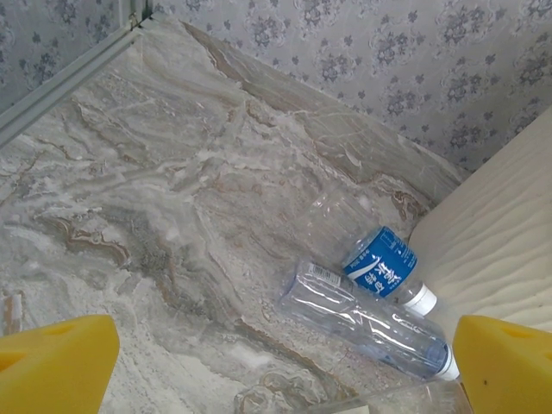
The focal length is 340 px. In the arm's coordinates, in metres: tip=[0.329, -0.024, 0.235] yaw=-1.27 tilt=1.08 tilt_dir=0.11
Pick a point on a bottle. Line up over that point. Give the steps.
Bottle: pixel (319, 297)
Going straight down, the gripper lands at: (191, 400)
Gap right in the image ≈ 0.094 m
Gap up in the image ≈ 0.079 m
Image right, in the arm's axes = (cos(yaw), sin(yaw)) = (cos(-1.27), sin(-1.27)) = (0.296, -0.955)
Image up, in the arm's axes = (-sin(yaw), cos(yaw)) = (0.955, 0.296)
Move = gap right * image right + gap up * image up = 0.094 * (0.296, -0.955) + 0.079 * (0.955, 0.296) = (0.103, -0.066) m
New position = tip + move = (0.329, -0.024) + (0.103, -0.066) = (0.432, -0.090) m
Distance to move = sqrt(0.103^2 + (-0.066)^2) = 0.122 m
Lined up to begin with (within 0.02 m)? 0.122 >= 0.02, so no
